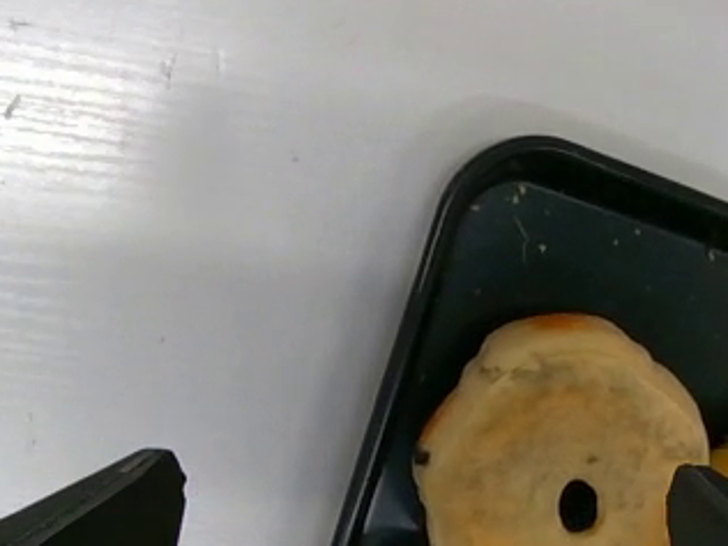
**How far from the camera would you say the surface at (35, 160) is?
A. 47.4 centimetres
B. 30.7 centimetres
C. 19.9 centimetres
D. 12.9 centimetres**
B.

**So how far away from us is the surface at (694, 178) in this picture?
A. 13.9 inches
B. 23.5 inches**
A.

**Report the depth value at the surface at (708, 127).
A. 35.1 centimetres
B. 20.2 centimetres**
A.

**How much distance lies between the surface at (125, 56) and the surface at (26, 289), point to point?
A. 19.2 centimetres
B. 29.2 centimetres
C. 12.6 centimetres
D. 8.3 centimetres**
D.

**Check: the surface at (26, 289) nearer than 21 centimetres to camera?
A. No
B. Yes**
A.

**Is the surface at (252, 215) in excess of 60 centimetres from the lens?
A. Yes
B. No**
B.

